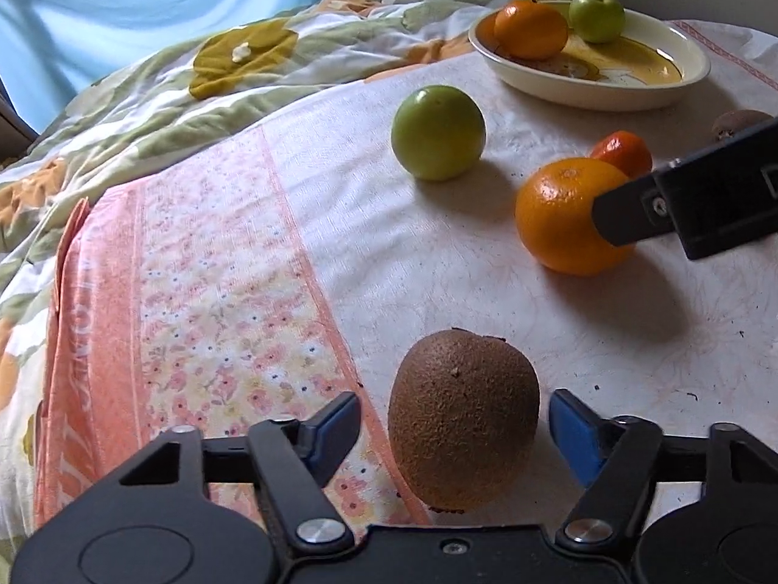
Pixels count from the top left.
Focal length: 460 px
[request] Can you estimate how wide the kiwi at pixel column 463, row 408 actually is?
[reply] About 4.5 centimetres.
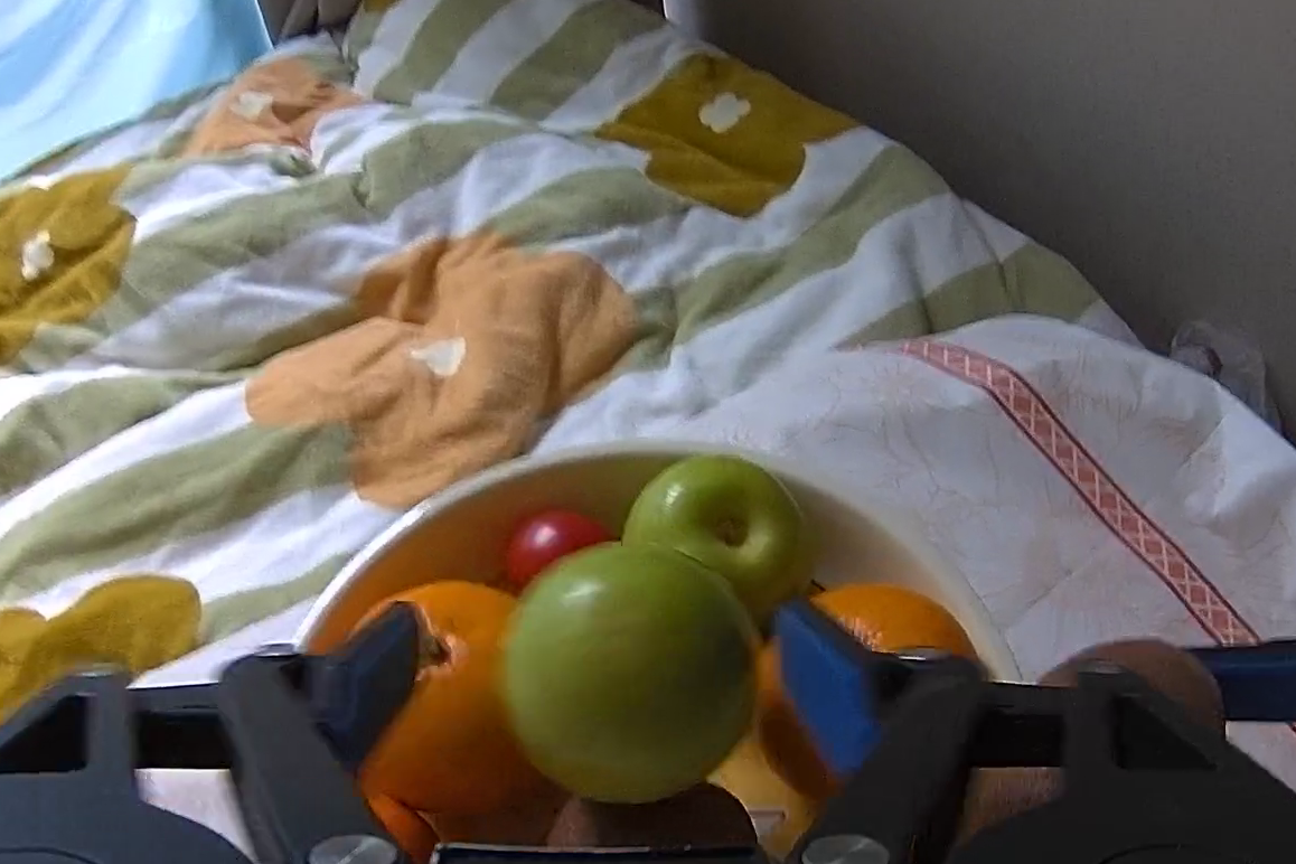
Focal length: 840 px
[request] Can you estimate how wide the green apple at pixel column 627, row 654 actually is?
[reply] About 5.1 centimetres.
